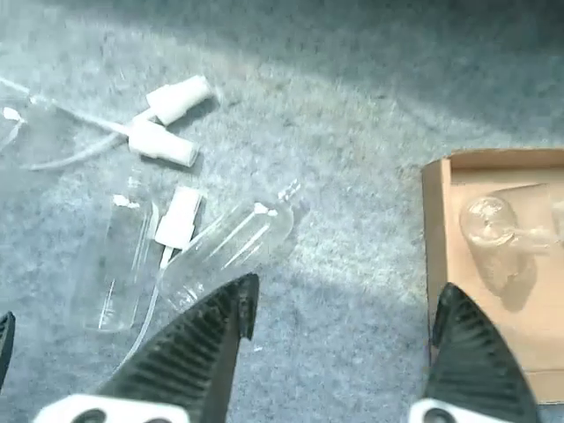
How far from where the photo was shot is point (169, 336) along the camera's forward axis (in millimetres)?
96

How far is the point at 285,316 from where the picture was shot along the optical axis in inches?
11.00

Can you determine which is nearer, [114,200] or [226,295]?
[226,295]

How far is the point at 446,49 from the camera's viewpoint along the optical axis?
0.953 feet

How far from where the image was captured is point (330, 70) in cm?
28.9

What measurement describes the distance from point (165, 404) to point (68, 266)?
0.239 m

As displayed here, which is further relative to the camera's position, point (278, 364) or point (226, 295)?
point (278, 364)

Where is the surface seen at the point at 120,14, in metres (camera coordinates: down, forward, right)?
(-0.144, 0.291, -0.126)

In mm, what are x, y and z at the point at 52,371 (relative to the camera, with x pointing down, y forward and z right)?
(110, 275, -166)

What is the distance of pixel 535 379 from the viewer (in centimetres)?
27.2

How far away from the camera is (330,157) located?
0.935 ft

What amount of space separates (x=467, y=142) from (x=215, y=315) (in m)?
0.245

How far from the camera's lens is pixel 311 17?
0.958 feet

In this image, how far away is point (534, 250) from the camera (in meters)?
0.281

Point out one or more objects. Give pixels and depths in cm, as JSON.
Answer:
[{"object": "cardboard box", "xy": [436, 237], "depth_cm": 25.9}]

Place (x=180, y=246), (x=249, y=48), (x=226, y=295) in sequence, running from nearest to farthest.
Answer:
1. (x=226, y=295)
2. (x=180, y=246)
3. (x=249, y=48)

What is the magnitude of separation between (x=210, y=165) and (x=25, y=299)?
15.8 cm

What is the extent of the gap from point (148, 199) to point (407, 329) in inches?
8.03
